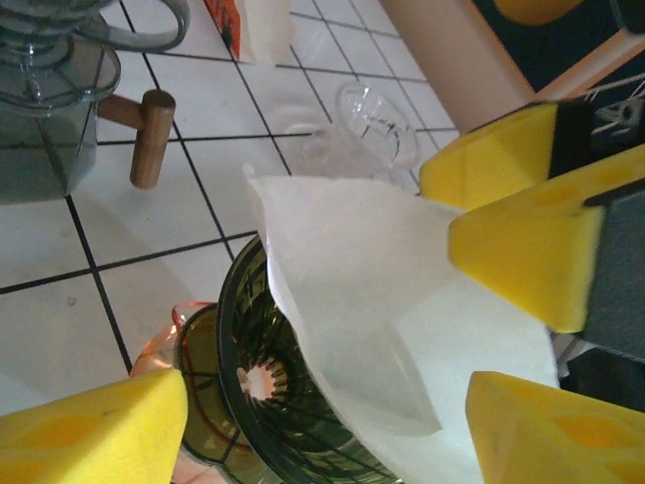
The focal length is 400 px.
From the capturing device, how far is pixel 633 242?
3.51 inches

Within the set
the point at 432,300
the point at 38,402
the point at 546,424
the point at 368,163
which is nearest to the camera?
the point at 546,424

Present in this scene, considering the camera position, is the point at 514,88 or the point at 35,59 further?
the point at 514,88

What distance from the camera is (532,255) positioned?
0.100 meters

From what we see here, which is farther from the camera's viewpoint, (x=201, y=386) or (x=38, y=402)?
(x=38, y=402)

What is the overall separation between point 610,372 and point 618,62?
463mm

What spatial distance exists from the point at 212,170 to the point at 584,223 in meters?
0.313

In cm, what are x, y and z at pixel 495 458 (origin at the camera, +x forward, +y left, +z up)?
(8.0, -3.6, -4.3)

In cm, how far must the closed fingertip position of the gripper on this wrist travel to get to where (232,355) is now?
3.9

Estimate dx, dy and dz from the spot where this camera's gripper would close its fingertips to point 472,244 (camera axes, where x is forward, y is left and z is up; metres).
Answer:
(0.019, -0.042, 0.034)

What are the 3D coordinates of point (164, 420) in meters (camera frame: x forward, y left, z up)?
(0.083, 0.033, -0.037)

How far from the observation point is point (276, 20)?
41.5 cm

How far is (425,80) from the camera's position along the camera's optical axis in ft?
2.283

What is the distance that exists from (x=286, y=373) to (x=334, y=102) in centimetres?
38.6

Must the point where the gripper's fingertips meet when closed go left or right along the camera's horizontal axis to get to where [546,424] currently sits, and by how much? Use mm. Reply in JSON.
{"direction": "right", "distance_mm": 37}

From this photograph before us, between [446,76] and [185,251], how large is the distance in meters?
0.624

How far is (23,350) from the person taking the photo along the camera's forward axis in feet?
0.741

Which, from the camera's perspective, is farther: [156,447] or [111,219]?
[111,219]

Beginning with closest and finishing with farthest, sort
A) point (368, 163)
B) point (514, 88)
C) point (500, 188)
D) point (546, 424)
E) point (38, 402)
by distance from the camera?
point (546, 424), point (500, 188), point (38, 402), point (368, 163), point (514, 88)

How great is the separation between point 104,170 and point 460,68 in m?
0.639

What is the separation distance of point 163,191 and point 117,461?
282mm

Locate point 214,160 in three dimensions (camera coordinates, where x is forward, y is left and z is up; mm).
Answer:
(360, 96, 76)

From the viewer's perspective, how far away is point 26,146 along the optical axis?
21.4cm

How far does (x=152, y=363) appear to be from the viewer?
0.249 m

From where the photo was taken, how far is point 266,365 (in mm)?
210

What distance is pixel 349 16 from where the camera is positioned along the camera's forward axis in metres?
0.637

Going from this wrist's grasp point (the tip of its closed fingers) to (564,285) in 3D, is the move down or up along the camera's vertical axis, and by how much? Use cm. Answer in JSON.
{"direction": "up", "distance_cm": 2.4}
